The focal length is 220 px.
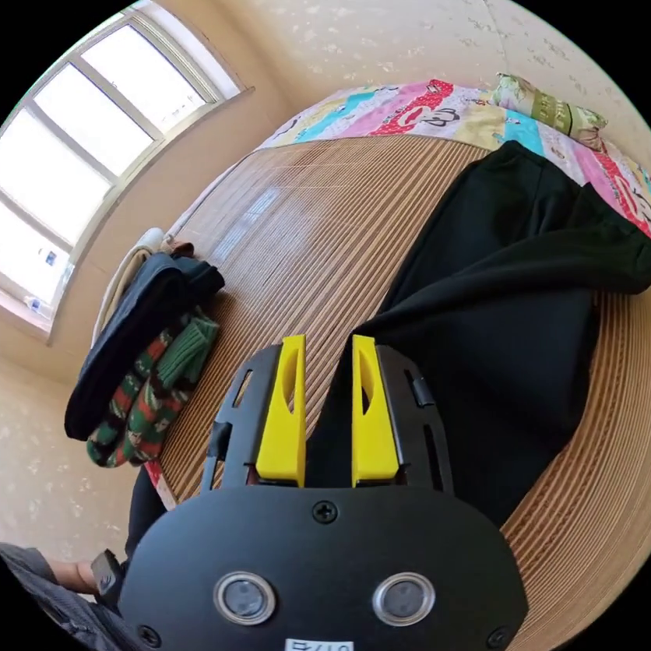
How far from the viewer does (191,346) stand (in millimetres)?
283

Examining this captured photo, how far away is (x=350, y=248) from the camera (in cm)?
30.5

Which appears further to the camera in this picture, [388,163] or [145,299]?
[388,163]

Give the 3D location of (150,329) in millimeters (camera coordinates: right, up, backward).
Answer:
(-253, -1, -259)

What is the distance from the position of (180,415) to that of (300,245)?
0.35 meters

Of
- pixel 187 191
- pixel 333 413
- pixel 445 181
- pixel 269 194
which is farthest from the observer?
pixel 187 191

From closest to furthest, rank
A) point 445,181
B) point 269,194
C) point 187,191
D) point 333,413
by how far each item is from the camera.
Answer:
point 333,413 < point 445,181 < point 269,194 < point 187,191

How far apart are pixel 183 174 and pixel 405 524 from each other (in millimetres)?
1477

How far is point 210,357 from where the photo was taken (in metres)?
0.33

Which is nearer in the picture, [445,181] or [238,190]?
[445,181]

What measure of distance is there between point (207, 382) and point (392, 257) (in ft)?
1.07

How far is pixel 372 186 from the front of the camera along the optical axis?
0.35 metres

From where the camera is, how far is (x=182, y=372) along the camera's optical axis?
0.27 metres

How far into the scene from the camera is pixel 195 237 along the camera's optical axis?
1.834 ft

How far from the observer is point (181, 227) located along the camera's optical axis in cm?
66.6

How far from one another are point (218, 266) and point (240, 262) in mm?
67

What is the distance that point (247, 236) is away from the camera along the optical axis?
1.419ft

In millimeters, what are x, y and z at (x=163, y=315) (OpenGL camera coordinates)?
(-236, 19, -268)

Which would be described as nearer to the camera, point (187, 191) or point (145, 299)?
point (145, 299)

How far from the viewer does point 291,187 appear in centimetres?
45.5

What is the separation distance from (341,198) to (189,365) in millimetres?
370

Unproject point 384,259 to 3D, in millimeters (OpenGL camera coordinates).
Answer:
(77, 87, -277)

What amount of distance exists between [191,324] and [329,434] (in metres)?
0.26
